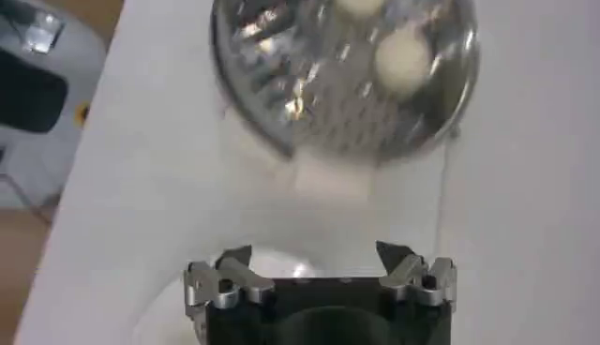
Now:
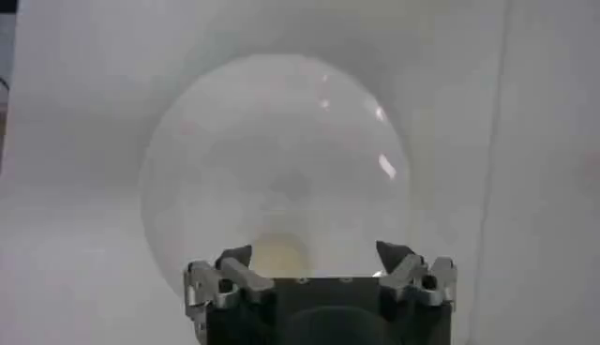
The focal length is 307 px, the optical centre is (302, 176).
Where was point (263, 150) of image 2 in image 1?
hidden
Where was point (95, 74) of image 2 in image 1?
[105, 258]
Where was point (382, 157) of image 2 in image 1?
hidden
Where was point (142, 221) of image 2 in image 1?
out of view
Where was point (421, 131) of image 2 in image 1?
hidden
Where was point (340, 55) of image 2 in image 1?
[303, 236]
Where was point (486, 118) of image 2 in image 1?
hidden
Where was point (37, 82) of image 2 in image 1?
[60, 266]
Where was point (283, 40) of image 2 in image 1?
[257, 226]
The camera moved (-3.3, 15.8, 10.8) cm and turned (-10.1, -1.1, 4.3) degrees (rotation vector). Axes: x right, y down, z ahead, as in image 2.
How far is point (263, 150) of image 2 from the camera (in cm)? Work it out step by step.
In image 1: hidden, so can't triangulate
Depth ≈ 35.2 cm
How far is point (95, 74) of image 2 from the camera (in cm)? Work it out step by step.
In image 1: (105, 258)
Lens distortion: small
Without the rotation = (105, 258) rotated by (10.1, 1.1, -4.3) degrees = (124, 215)
Parallax in y = 215 - 74 = 141 px
Pixels from centre = 215 - 176 = 39 px
Depth = (focal length * move down - pixels from centre * move ahead) / parallax = (307 * 15.8 - 39 * 10.8) / 141 = (4850.6 - 421.2) / 141 = 4429.4 / 141 = 31.4 cm
